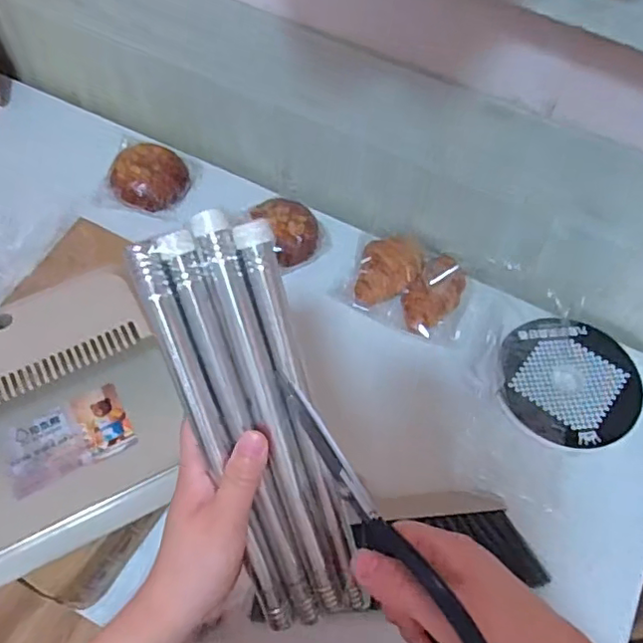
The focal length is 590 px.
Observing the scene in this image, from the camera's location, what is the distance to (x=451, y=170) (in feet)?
2.41

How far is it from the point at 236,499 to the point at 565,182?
0.54m

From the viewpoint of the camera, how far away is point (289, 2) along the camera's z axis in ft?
2.20

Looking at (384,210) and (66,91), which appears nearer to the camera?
(384,210)

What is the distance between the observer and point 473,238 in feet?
2.57

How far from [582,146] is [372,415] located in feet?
1.19

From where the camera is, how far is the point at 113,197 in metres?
0.86

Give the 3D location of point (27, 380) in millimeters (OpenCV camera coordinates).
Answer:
(-265, 54, 527)

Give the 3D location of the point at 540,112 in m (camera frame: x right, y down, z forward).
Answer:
(0.218, -0.205, 0.621)

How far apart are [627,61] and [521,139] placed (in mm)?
125

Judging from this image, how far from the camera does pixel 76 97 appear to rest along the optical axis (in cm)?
98.6

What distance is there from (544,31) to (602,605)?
566 millimetres

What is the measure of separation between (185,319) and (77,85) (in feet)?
2.61

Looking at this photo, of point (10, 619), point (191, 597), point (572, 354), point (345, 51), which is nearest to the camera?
point (191, 597)

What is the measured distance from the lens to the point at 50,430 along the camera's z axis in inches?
22.60

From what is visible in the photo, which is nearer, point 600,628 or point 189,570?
point 189,570

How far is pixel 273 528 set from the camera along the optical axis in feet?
1.16

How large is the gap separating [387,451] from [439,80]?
402 mm

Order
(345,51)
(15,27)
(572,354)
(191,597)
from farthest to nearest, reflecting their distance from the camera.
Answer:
(15,27) > (572,354) > (345,51) > (191,597)

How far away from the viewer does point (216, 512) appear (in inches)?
12.71

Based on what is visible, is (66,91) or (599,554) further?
(66,91)

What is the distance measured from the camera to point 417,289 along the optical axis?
76.7 cm

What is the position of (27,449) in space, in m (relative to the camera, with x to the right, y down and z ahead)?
(-0.284, 0.124, 0.559)
